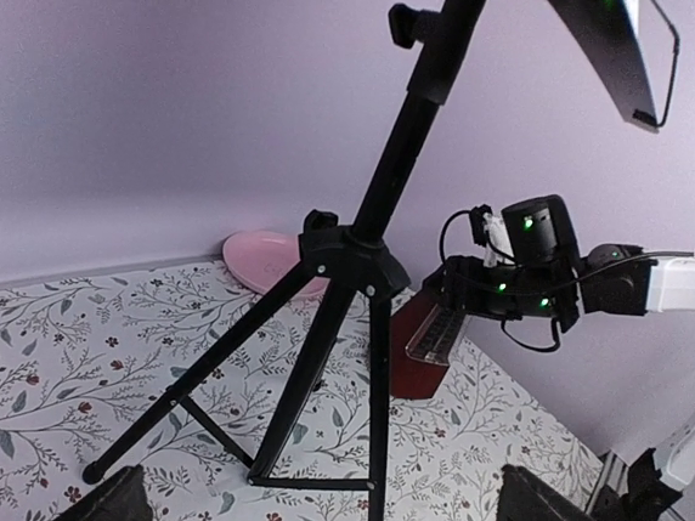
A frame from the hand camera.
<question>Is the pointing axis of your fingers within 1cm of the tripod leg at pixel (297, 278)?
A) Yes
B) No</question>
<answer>B</answer>
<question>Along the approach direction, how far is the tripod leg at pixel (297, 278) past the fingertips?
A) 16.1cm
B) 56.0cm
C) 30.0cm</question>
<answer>A</answer>
